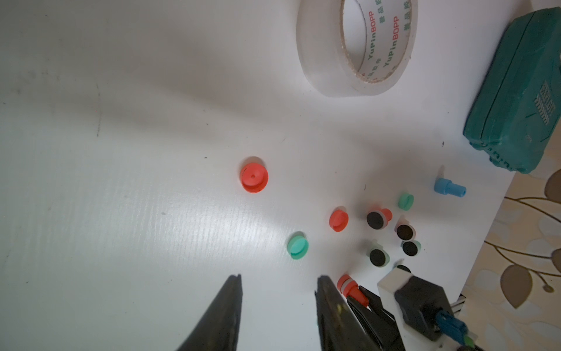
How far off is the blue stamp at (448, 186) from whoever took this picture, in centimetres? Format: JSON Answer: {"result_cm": 33}
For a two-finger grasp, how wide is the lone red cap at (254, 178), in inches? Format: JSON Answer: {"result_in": 1}
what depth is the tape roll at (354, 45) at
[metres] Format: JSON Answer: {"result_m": 0.20}
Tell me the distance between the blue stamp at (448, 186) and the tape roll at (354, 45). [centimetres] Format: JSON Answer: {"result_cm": 29}
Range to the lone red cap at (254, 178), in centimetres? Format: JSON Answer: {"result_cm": 19}
